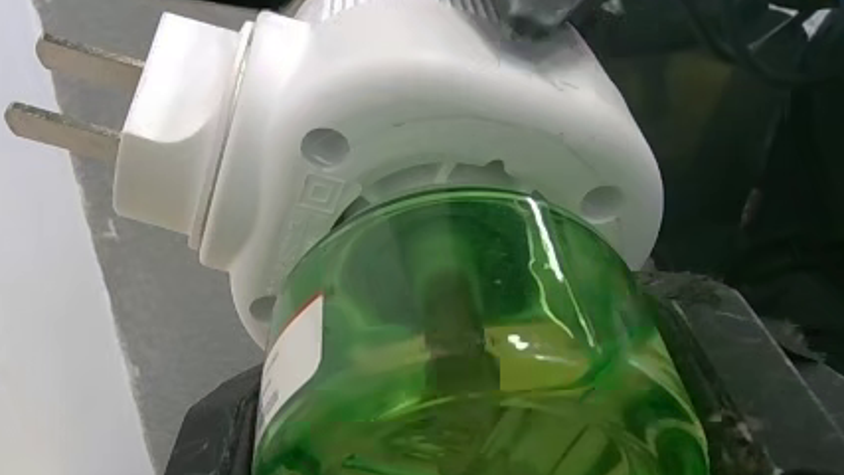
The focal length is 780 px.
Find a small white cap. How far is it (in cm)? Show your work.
Location: (174, 127)
Edge pixels: (128, 117), (224, 141)
Size in pixels = √((224 − 128)² + (141 − 117)²) = 99 px
True size ≈ 1.3 cm
Depth = focal length × true size ÷ size in pixels = 780 × 1.3 ÷ 99 = 10.2 cm
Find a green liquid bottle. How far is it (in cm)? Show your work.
Location: (481, 454)
Edge pixels: (261, 408), (690, 408)
Size in pixels = 690 − 261 = 429 px
True size ≈ 3.9 cm
Depth = focal length × true size ÷ size in pixels = 780 × 3.9 ÷ 429 = 7.1 cm
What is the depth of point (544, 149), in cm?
9.2
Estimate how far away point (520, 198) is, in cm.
8.6
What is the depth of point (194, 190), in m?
0.099
